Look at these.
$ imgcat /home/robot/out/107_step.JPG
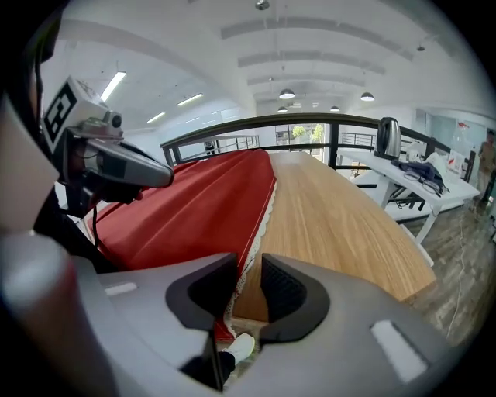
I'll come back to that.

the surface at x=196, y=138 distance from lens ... 0.9 m
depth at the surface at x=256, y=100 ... 5.9 m
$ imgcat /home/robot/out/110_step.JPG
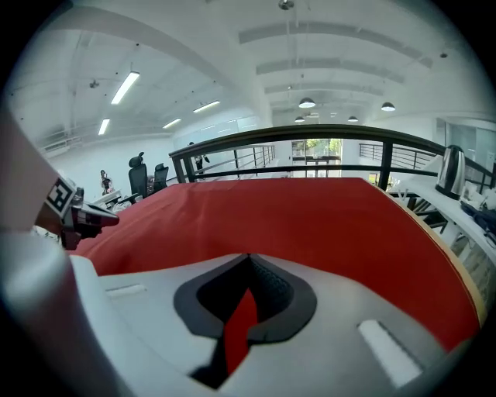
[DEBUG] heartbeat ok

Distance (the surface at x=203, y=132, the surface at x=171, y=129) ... 2.4 m
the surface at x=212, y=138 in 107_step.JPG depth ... 1.9 m
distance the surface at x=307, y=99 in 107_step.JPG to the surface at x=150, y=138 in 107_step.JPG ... 9.1 m
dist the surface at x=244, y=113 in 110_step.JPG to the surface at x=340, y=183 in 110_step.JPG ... 5.5 m
